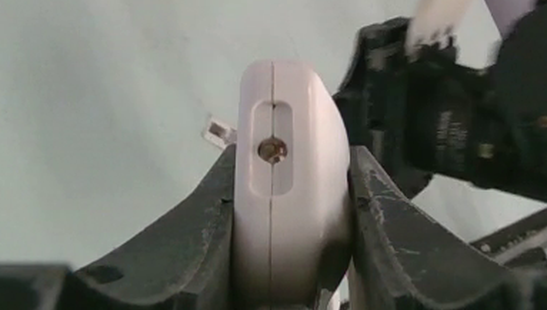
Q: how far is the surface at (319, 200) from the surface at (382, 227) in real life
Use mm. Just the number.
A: 12
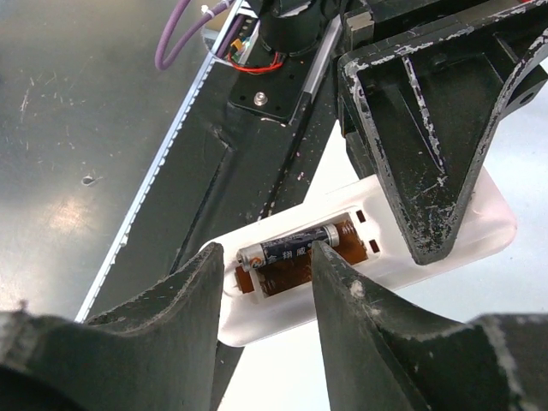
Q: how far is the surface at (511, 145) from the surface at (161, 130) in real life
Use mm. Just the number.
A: 355
